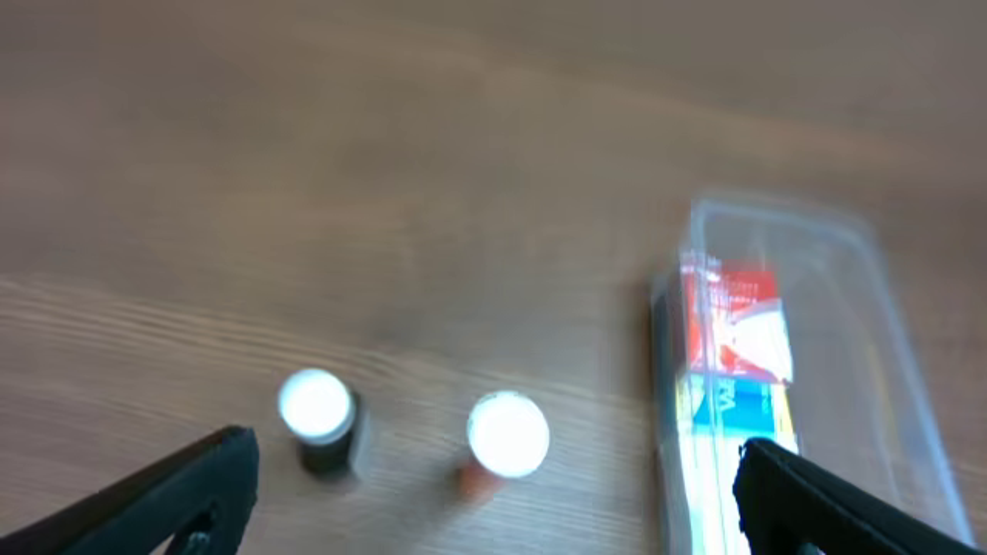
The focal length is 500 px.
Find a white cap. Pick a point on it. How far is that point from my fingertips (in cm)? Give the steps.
Where the fingertips would meet: pixel (490, 456), depth ≈ 9.5 cm
White cap: pixel (509, 426), depth ≈ 21.7 cm
Ahead = object depth - fingertip depth = 21.7 - 9.5 = 12.2 cm
Right of the fingertips ≈ 0.7 cm
Down from the fingertips ≈ 3.0 cm
Straight-line distance = √(ahead² + right² + down²) = √(12.2² + 0.7² + 3.0²) = 12.6 cm
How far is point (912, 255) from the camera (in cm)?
48.0
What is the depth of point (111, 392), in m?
0.330
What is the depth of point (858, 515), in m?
0.065
